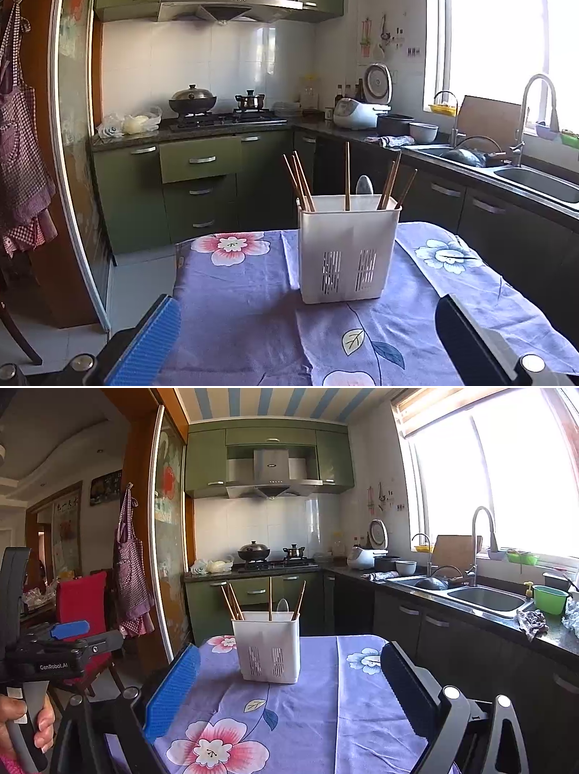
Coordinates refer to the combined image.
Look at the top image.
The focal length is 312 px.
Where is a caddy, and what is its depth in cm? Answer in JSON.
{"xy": [349, 252], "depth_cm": 44.1}
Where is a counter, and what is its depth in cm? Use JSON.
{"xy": [293, 123], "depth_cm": 197.5}
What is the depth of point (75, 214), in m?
1.088
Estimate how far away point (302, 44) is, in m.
2.374
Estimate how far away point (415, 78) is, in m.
1.708
